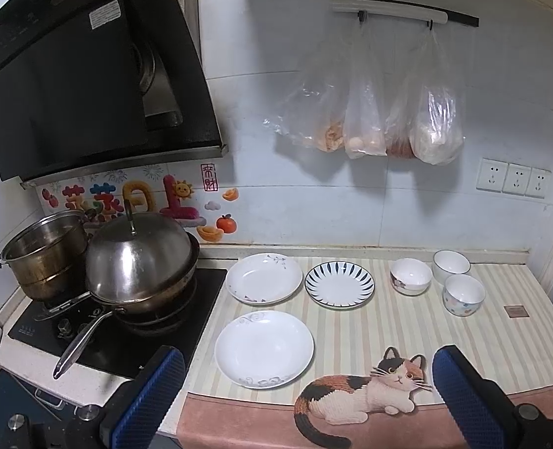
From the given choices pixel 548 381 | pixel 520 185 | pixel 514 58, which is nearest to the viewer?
pixel 548 381

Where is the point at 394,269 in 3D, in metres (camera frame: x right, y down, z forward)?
(0.302, 0.113, 0.735)

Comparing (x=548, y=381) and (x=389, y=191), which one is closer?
(x=548, y=381)

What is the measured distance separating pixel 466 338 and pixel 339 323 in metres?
0.30

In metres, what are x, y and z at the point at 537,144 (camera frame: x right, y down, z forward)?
(0.694, -0.244, 0.574)

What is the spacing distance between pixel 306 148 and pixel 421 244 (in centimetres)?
42.9

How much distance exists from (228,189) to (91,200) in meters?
0.50

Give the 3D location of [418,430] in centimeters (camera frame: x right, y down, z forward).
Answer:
(24.3, 35.8, 39.7)

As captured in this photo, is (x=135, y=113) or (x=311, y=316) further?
(x=311, y=316)

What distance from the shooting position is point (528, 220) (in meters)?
0.69

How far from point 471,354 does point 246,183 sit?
0.69m

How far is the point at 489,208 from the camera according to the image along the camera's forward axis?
70.5 cm

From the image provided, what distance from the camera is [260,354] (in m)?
0.59

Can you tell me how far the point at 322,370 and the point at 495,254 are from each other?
66.5 centimetres

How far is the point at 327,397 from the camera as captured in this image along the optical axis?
0.49 m

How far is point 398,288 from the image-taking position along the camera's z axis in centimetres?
70.0

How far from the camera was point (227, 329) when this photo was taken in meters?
0.64

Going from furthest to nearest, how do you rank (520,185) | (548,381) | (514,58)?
1. (520,185)
2. (514,58)
3. (548,381)

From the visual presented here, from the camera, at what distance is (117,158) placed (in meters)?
0.70

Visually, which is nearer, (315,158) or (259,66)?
(259,66)

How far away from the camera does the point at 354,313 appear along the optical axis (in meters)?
0.67

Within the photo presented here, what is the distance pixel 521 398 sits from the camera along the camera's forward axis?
388 mm

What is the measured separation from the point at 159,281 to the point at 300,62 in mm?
556
